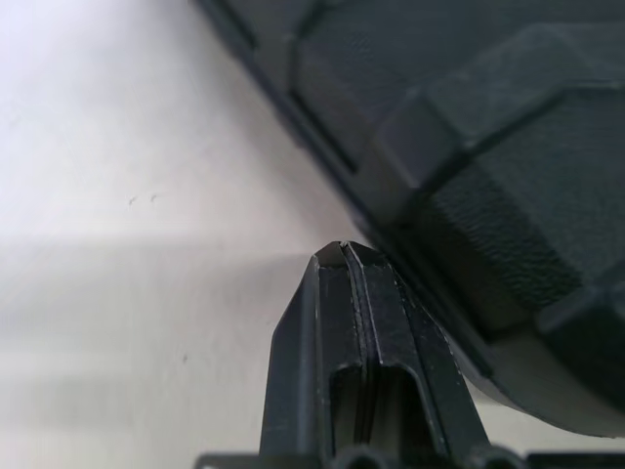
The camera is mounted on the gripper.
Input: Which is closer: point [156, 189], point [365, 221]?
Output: point [365, 221]
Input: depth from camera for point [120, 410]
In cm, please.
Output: 10
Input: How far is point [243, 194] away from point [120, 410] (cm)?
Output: 7
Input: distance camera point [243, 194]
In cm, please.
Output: 11
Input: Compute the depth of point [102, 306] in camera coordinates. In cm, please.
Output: 11
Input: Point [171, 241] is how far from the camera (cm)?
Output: 11
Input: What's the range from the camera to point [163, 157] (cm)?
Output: 11
